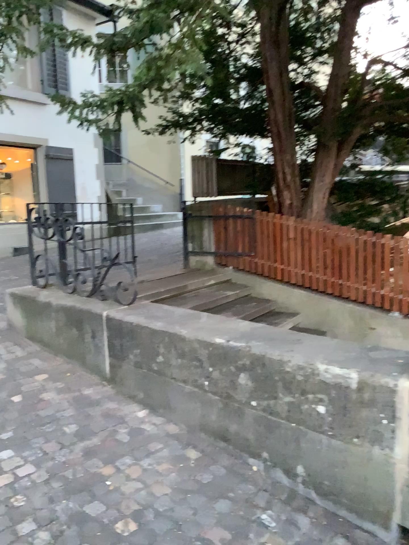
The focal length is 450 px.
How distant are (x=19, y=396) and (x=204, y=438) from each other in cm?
133

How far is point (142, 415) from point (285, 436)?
1.02 meters

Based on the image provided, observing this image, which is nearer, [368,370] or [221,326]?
[368,370]

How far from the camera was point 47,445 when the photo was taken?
255cm

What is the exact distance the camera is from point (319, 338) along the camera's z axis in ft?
8.01

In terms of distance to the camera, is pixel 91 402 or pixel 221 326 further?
pixel 91 402

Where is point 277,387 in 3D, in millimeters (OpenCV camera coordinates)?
(372, 614, 2301)

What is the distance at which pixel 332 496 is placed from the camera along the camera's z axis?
2.14m

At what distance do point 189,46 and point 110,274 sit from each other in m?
2.08

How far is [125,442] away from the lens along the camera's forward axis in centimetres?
261

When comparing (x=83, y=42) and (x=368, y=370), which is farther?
(x=83, y=42)

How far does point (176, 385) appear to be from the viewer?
282 cm

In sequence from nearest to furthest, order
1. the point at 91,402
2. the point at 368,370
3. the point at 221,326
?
the point at 368,370 → the point at 221,326 → the point at 91,402

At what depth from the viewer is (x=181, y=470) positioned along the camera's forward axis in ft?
7.82

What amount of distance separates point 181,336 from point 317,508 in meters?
1.15

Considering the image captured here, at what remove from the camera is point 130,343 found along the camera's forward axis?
123 inches

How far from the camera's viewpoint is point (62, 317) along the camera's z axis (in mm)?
3689

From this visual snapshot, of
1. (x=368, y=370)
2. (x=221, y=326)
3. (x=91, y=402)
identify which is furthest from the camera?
(x=91, y=402)

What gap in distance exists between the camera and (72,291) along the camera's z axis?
3842 mm

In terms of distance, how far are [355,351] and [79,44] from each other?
95.0 inches

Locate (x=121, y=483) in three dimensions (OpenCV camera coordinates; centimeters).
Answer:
(-41, 109, 227)

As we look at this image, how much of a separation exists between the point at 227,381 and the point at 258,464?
456mm

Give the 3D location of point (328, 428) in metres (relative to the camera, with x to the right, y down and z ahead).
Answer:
(0.58, 0.75, 2.12)
